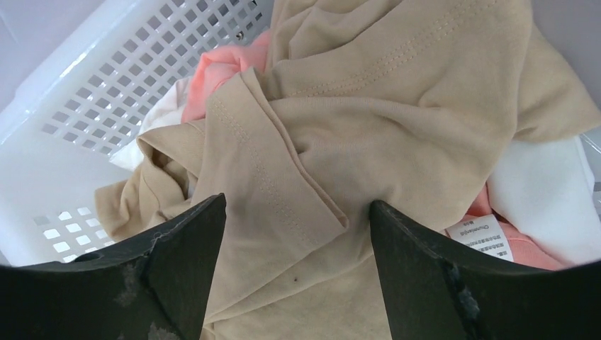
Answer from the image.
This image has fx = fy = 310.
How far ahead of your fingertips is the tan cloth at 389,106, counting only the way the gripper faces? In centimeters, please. Looks like 2.8 cm.
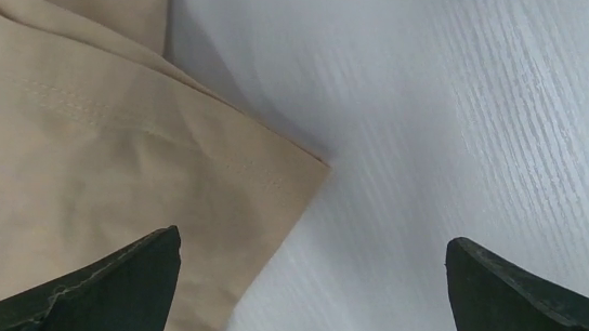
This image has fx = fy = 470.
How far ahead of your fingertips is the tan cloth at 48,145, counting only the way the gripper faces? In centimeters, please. Looks like 7.4 cm.
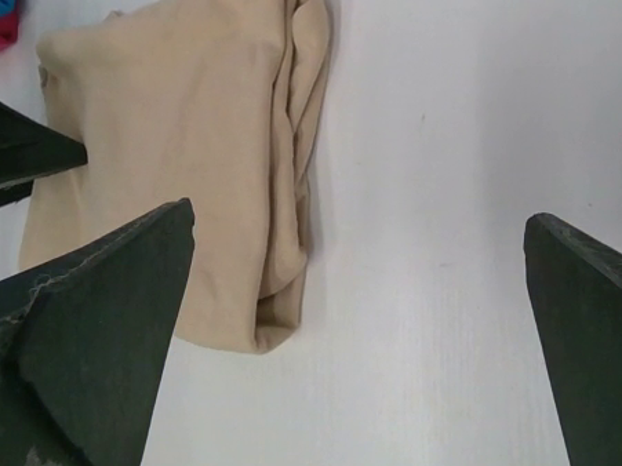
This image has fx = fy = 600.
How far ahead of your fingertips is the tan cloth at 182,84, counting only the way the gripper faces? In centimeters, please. Looks like 19.6 cm.
